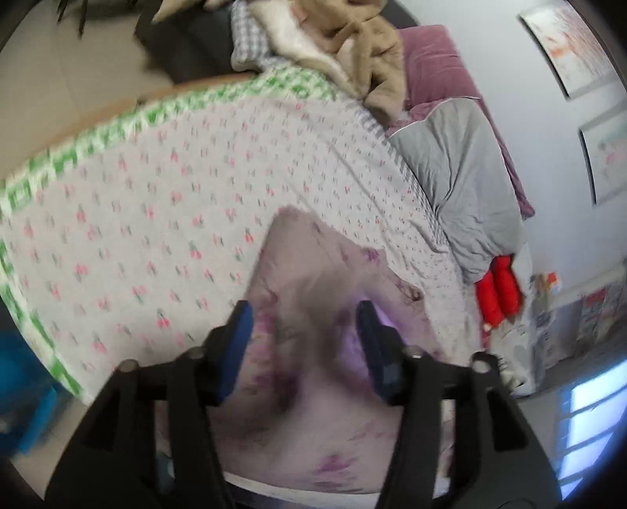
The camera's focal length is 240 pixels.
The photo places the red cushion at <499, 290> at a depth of 84.6 cm.
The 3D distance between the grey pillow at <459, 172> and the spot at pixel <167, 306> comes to 91.9 cm.
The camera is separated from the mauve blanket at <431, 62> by 66.6 cm.
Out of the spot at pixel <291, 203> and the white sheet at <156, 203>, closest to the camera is the white sheet at <156, 203>.
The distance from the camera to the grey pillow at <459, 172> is 71.1 cm.
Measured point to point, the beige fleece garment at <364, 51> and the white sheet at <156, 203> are 75.1 cm apart.
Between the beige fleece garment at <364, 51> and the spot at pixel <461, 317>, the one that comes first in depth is the beige fleece garment at <364, 51>.
